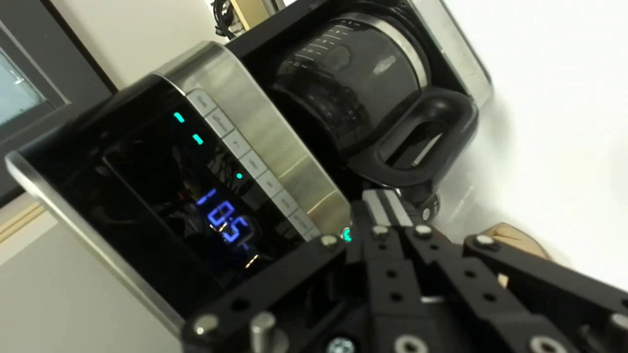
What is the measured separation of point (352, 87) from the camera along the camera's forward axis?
11.79 inches

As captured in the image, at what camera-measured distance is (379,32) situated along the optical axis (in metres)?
0.318

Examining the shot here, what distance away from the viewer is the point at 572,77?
29.5 cm

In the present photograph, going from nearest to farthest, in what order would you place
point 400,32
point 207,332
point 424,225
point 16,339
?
point 207,332, point 424,225, point 400,32, point 16,339

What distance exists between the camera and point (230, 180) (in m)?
0.226

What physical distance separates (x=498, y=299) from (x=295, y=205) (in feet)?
0.558

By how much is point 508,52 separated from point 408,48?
8.7 cm

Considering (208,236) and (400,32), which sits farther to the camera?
(400,32)

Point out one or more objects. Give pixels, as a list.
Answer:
- dark glass carafe [353,79]
- round green-lit button [346,235]

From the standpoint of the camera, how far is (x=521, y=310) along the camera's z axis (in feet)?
0.277

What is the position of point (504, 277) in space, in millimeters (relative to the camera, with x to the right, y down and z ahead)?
(59, 31, 112)

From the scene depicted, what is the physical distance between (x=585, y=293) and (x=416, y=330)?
5.7 centimetres

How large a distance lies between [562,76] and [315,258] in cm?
29.9

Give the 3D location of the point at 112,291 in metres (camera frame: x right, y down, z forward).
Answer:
(-0.248, 0.141, 0.442)

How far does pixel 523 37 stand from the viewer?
29.9 centimetres

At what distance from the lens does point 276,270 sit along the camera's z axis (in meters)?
0.105

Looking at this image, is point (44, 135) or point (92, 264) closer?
point (44, 135)

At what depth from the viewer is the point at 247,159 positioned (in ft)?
0.749
